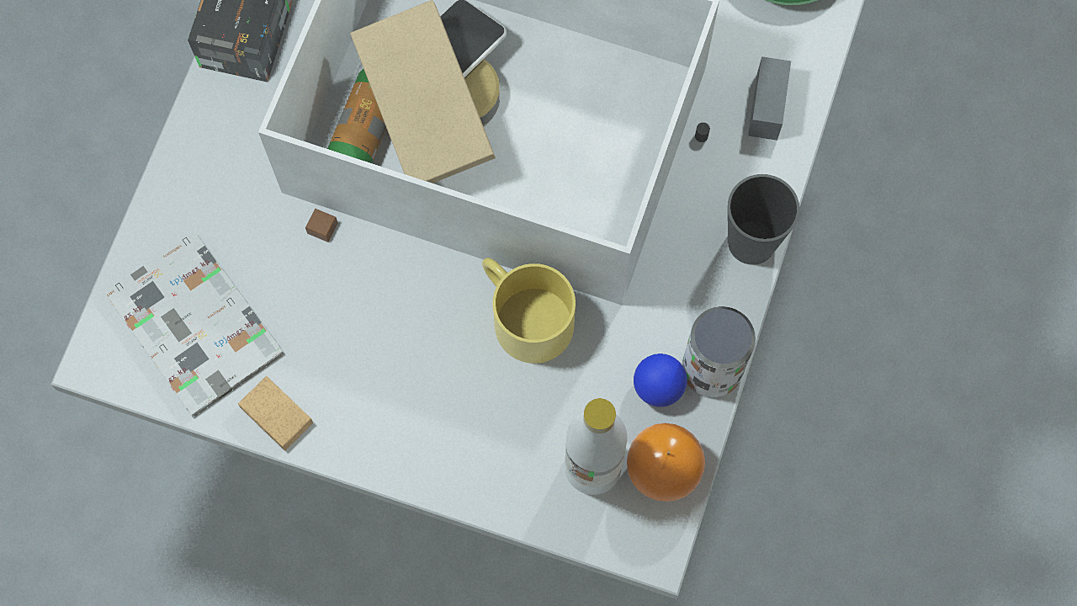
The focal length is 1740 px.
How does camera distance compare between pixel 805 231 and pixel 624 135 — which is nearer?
pixel 624 135

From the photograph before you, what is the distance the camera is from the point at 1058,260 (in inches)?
107.67

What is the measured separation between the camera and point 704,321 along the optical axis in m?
1.76

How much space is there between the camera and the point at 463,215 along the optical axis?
70.84 inches

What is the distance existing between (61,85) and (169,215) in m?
1.01

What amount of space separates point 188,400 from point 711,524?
1.01 metres

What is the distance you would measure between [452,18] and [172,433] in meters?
0.99

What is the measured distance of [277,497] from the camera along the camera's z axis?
262.2 cm

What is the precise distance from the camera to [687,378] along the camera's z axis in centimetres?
184.7

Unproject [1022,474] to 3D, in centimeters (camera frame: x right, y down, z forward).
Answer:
(73.3, 25.9, 263.0)

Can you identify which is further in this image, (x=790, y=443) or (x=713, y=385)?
(x=790, y=443)

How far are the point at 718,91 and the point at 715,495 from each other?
33.07 inches

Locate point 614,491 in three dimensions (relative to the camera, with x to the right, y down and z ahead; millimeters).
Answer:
(80, 198, 1833)

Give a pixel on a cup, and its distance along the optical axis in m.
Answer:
(760, 217), 1.910 m

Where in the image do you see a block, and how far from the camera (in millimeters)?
(769, 98), 1921 millimeters

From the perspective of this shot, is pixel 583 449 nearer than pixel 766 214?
Yes

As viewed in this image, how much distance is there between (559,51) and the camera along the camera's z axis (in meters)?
1.99

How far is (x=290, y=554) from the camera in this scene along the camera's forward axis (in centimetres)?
259.6

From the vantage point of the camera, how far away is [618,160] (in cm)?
194.4
